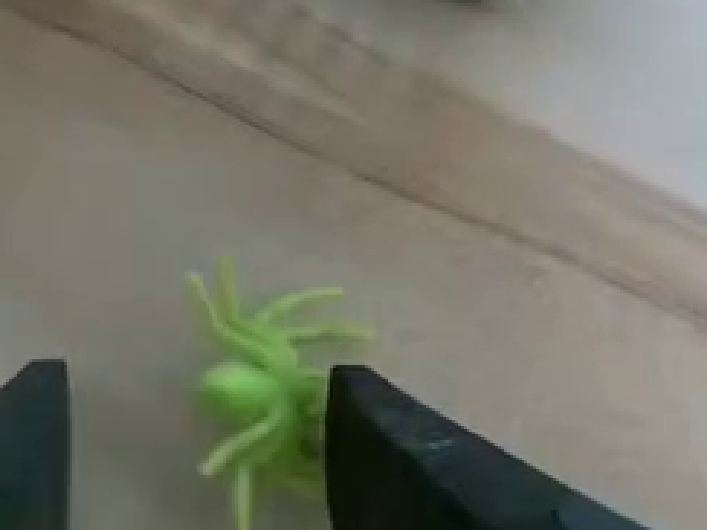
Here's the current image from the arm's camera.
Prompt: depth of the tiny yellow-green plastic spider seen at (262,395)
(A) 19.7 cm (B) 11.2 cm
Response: (B)

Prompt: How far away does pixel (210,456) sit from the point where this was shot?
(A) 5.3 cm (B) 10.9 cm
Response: (B)

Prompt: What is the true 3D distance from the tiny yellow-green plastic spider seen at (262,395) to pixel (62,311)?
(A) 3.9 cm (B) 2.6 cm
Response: (B)

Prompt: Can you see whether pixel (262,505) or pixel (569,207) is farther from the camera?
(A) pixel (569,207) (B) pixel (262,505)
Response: (A)

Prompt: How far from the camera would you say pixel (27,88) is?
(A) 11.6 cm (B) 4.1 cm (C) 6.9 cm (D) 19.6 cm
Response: (A)

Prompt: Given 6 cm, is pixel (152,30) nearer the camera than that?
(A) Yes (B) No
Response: (B)

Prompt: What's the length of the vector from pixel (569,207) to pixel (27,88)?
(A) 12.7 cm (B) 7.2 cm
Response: (B)

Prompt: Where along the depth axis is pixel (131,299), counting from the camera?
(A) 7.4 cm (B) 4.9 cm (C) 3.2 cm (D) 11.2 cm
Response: (D)

